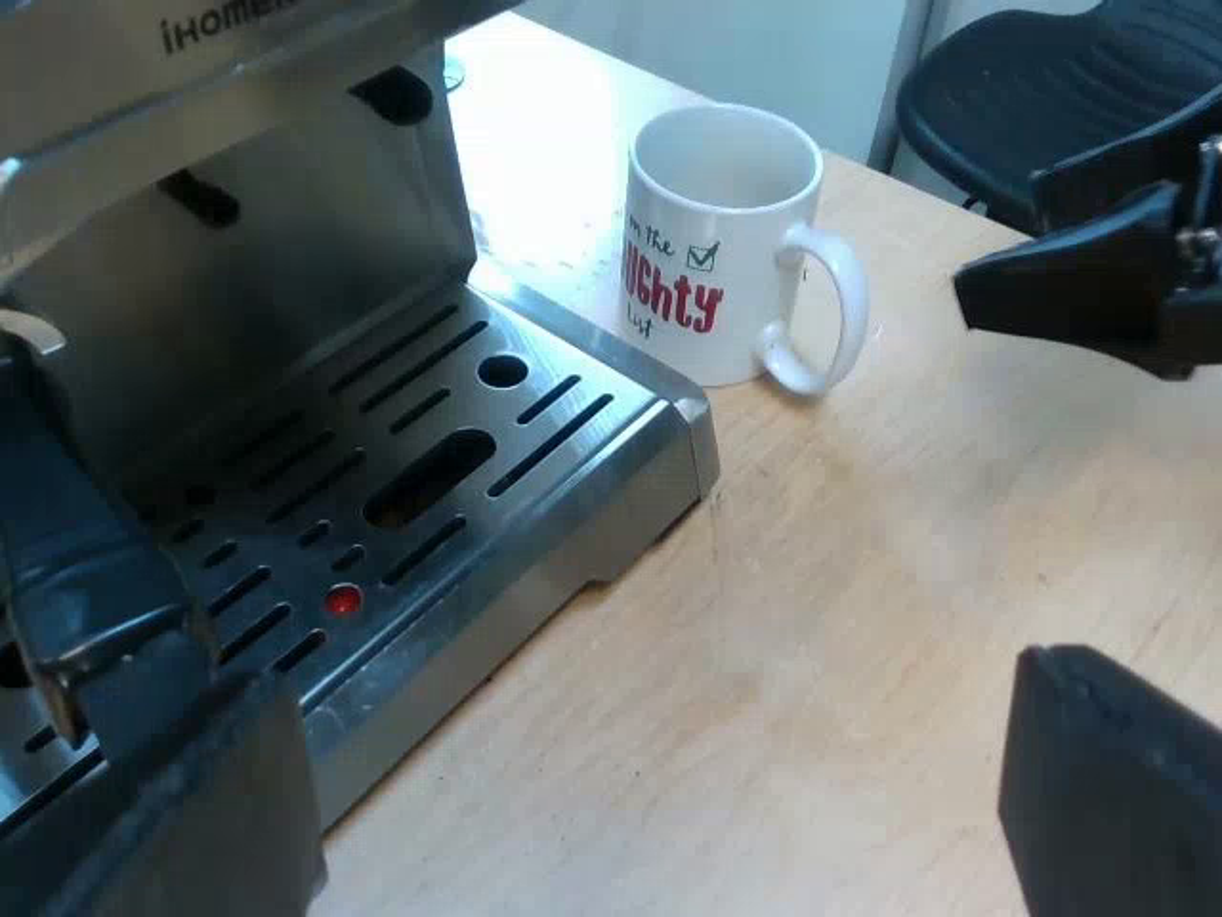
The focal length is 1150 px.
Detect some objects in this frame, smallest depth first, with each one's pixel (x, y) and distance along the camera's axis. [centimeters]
- silver espresso machine: [285, 484], 38.7 cm
- white mug: [722, 199], 52.6 cm
- black chair: [1009, 98], 109.3 cm

